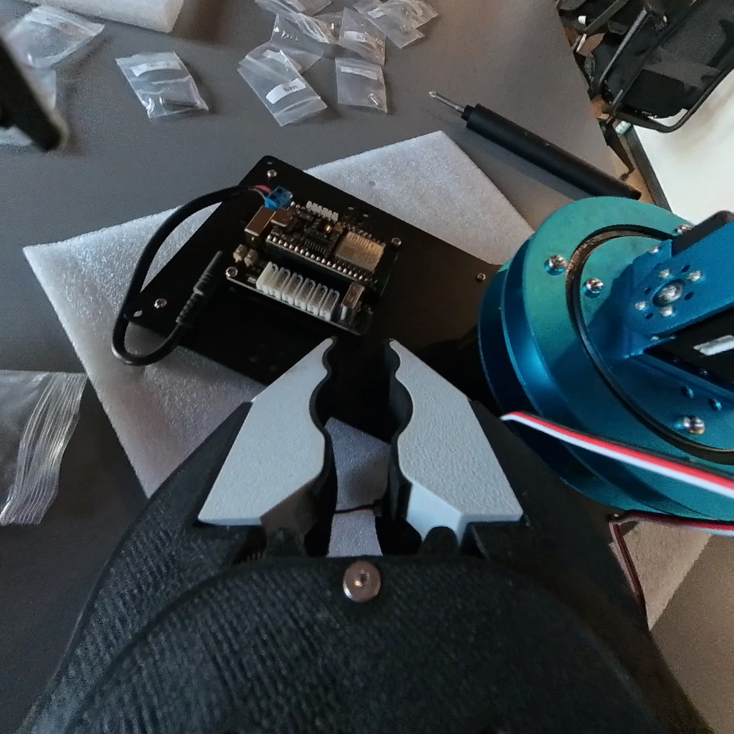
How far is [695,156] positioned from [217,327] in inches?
122.14

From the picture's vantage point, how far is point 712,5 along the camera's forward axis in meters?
1.37

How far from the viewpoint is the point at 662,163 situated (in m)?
2.14

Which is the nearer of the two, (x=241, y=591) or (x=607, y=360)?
(x=241, y=591)

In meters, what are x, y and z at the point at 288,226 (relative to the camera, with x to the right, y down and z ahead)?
(-0.035, -0.063, 0.137)

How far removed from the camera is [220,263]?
0.470 feet

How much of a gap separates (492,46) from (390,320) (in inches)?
14.27

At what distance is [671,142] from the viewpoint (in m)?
2.09

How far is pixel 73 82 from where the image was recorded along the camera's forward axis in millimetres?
196

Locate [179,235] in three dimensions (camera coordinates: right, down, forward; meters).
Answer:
(-0.103, -0.072, 0.170)

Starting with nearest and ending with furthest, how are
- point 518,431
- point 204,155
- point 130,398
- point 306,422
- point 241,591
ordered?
point 241,591 → point 306,422 → point 518,431 → point 130,398 → point 204,155

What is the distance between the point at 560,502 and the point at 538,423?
0.02 metres

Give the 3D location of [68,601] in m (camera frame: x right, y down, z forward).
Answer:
(-0.108, 0.085, 0.112)

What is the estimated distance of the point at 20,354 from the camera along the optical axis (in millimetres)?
137

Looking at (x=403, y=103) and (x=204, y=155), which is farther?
(x=403, y=103)

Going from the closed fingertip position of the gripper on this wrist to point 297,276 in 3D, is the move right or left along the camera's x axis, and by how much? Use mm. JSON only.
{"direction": "left", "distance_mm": 30}

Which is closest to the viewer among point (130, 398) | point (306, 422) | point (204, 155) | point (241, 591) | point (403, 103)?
point (241, 591)

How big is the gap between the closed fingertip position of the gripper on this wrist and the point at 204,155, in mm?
165

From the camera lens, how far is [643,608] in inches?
4.78

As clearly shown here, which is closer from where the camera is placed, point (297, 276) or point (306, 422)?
point (306, 422)

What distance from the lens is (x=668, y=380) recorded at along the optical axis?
98 mm

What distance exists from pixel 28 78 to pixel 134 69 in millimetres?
203

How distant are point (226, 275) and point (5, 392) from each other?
0.10 m

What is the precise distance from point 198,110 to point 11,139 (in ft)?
0.34

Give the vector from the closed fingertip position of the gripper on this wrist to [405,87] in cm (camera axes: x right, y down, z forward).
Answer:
(3.5, -22.8, 11.3)

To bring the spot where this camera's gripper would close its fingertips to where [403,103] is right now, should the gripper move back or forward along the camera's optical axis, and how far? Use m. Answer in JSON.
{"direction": "forward", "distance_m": 0.104}

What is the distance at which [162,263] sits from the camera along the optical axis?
16.2 cm
